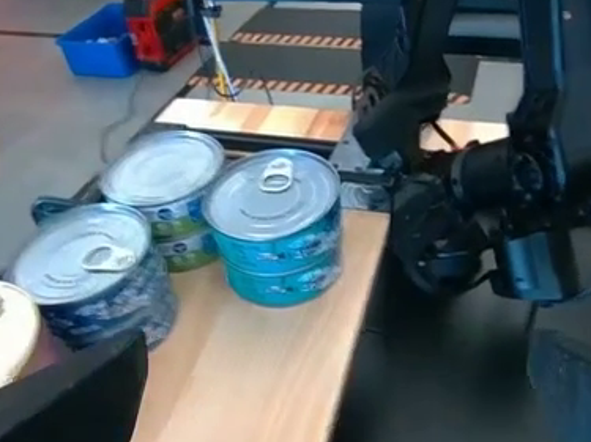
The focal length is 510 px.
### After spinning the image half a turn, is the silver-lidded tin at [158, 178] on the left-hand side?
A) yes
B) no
B) no

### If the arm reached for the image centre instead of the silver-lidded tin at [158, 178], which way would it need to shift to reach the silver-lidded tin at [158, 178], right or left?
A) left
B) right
A) left

